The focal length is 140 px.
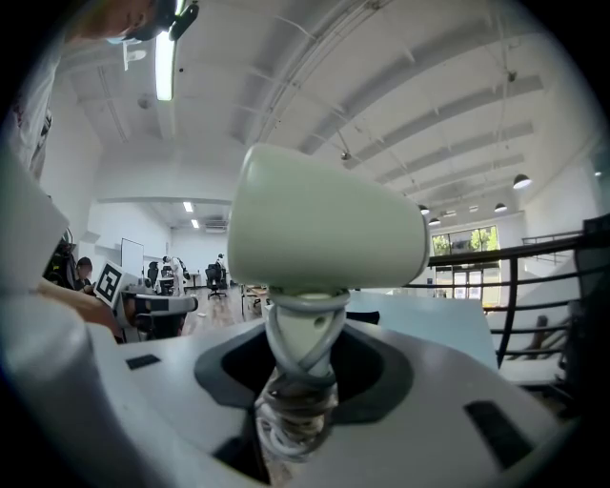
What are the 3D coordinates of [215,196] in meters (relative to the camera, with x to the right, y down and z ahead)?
(-1.484, -0.809, 2.065)

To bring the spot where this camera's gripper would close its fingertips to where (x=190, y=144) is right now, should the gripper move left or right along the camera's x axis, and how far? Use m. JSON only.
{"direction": "left", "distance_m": 2.212}

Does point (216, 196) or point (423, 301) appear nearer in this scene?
point (423, 301)

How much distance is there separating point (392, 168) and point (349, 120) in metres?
2.750

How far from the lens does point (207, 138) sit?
6.893 ft

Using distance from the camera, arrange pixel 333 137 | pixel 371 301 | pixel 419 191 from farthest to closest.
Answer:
pixel 419 191 > pixel 333 137 > pixel 371 301

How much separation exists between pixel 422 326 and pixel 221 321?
319.9 centimetres

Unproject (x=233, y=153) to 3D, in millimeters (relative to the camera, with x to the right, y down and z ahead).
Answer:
(-1409, -1796, 2346)

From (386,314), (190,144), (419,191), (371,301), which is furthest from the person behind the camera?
(419,191)

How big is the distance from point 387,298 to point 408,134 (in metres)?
3.838

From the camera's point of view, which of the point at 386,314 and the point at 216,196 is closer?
the point at 386,314

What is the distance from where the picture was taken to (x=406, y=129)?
243.2 centimetres

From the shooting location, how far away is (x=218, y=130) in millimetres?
2070

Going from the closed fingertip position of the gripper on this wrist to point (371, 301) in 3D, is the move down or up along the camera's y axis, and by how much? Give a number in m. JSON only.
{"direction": "down", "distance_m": 0.355}

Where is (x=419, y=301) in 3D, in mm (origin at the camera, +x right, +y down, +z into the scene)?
(756, 371, 777)

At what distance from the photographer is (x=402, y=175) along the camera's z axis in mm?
4033

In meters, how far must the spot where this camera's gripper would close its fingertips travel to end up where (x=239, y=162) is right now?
3.090

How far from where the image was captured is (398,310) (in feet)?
2.382

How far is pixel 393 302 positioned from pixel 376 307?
14.8 cm

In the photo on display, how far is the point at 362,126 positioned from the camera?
256.5 cm

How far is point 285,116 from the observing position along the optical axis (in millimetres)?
2243

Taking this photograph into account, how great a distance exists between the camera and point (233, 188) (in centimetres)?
226.5

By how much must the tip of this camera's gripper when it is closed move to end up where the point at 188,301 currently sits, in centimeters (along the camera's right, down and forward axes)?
(-19.4, 4.2, 8.9)

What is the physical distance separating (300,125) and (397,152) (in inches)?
112.93

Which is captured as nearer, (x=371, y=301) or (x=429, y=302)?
(x=429, y=302)

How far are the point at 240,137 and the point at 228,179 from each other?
3.445 ft

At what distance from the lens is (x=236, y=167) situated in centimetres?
235.1
